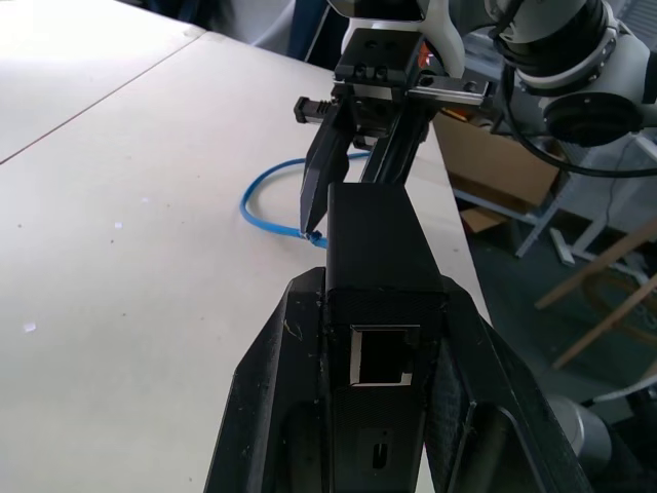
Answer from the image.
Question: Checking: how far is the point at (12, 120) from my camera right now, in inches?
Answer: Close to 13.1 inches.

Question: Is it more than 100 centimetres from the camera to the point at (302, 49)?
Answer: no

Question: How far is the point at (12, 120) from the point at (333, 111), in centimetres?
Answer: That's roughly 30.0 centimetres.

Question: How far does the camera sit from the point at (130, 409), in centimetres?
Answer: The point at (130, 409) sits about 19.5 centimetres away.

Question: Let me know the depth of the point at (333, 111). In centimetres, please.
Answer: It's 19.9 centimetres away.

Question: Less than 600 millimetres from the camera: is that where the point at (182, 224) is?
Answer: yes

